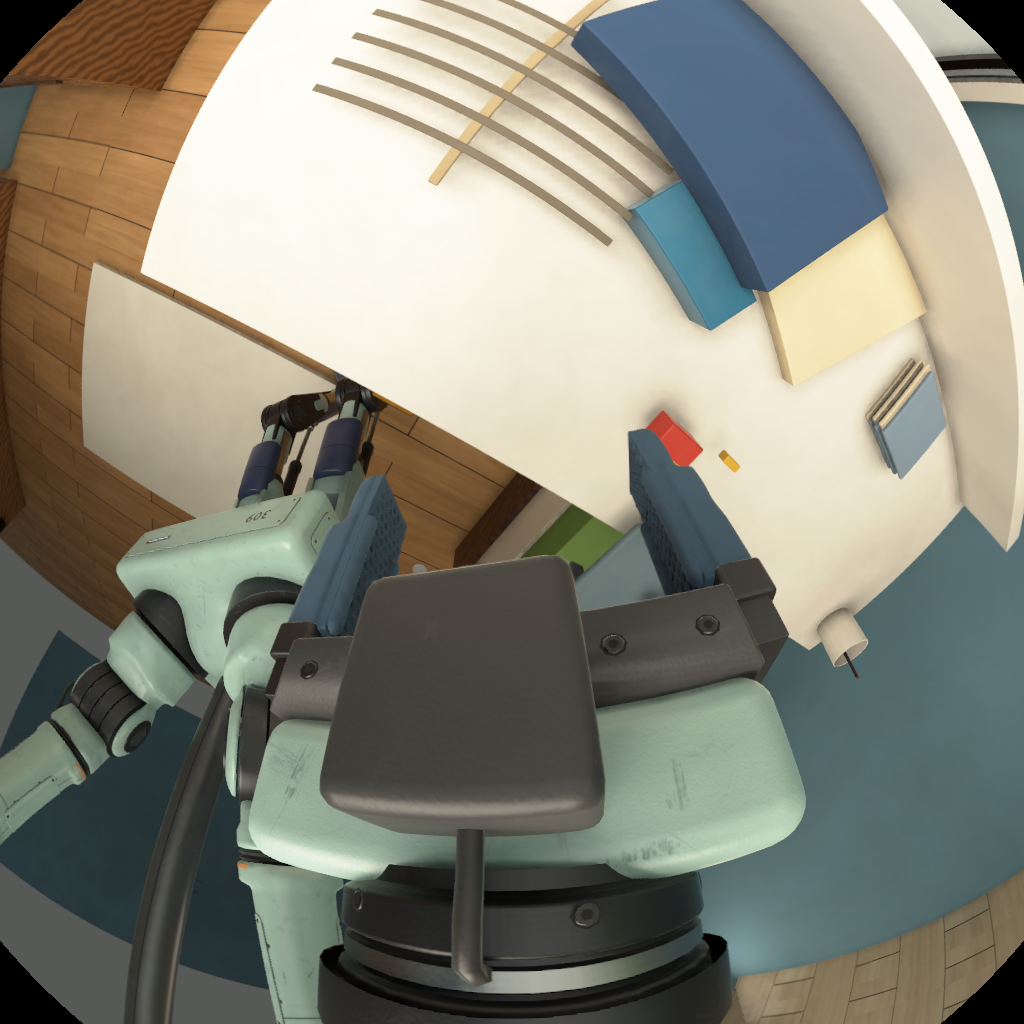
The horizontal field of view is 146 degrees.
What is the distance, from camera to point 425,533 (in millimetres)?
1505

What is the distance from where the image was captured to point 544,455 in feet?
1.462

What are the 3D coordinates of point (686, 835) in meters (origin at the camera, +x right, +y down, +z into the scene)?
(0.023, 0.043, 0.038)

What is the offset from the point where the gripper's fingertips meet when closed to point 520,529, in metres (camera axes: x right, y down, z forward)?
(0.026, 0.063, 1.010)

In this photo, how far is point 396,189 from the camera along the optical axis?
26.8 cm

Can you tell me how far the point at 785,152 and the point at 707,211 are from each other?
9.9 centimetres

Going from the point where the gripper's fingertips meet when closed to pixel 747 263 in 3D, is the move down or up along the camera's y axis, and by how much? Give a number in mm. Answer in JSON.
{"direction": "up", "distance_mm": 190}

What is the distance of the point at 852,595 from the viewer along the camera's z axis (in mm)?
661

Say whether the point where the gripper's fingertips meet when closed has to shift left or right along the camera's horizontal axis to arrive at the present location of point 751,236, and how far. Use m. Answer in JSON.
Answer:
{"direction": "right", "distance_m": 0.187}

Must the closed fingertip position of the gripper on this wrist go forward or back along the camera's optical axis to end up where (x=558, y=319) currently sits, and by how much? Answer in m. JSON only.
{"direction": "forward", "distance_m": 0.195}

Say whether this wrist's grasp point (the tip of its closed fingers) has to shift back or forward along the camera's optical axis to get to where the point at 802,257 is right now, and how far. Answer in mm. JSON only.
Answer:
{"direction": "forward", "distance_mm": 71}

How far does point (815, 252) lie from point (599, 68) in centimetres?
23.3

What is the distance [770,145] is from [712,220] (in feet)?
0.304

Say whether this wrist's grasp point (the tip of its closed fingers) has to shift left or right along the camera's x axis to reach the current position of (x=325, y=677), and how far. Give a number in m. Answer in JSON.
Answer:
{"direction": "left", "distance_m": 0.036}

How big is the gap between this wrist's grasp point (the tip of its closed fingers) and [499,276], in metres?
0.265

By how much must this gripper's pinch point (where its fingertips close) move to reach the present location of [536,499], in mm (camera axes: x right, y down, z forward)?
(72, -24, 1009)

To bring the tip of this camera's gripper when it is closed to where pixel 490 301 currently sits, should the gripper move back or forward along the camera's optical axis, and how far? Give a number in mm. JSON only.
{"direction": "forward", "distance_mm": 183}

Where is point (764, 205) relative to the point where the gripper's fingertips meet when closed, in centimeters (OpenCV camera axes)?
(19.9, -22.8, 4.8)

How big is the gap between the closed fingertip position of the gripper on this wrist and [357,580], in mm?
72

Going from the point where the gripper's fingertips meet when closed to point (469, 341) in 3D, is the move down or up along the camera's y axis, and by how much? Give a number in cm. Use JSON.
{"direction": "up", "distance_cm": 15.3}
